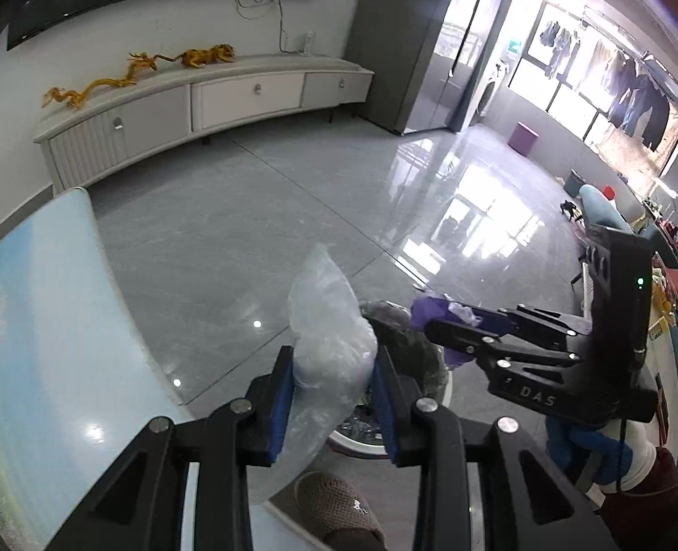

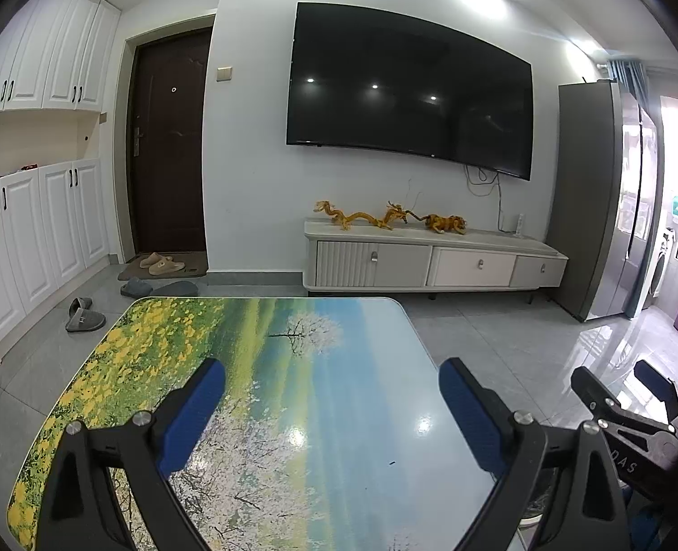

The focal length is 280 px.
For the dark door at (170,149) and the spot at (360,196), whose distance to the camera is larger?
The dark door at (170,149), by depth.

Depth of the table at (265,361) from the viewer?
0.38 metres from the camera.

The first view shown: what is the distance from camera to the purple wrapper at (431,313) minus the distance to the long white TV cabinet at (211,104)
My estimate is -0.71 metres.

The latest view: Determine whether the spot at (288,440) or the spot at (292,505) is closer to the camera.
The spot at (292,505) is nearer the lens.

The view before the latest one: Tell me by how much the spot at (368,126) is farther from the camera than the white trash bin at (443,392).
By about 1.28 metres.

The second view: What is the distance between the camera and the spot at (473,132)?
It's roughly 1.32 metres from the lens.

